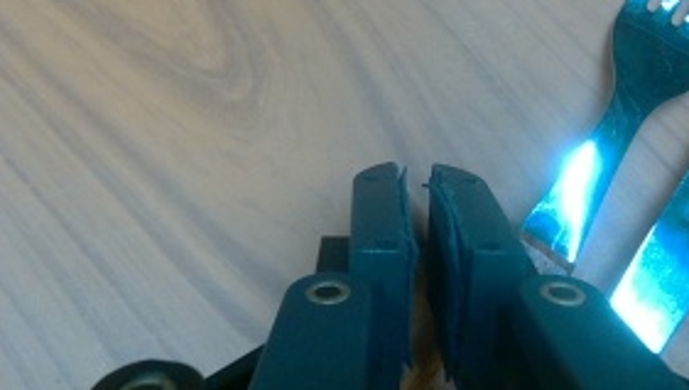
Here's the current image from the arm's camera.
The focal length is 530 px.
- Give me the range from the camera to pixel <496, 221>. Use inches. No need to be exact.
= 3
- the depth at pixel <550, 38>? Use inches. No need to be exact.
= 5
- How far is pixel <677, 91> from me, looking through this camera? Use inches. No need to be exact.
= 5
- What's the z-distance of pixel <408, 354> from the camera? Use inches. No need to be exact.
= 3
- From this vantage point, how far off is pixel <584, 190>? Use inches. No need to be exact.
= 4
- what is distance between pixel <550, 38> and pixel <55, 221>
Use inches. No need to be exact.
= 5
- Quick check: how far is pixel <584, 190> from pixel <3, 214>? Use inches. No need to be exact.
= 5
